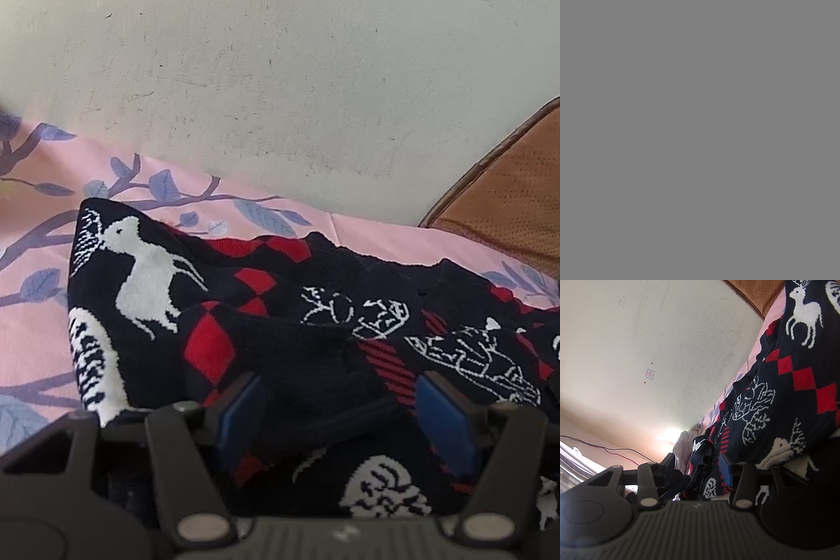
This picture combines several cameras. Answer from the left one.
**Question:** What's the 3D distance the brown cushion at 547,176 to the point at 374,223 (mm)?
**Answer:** ~201 millimetres

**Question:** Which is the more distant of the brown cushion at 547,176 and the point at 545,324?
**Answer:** The brown cushion at 547,176

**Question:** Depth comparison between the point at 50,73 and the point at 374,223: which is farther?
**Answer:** The point at 374,223

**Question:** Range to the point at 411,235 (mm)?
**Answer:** ~418 millimetres

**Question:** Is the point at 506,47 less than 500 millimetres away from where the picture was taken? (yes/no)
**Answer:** Yes

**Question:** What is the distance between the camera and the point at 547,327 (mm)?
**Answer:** ~305 millimetres

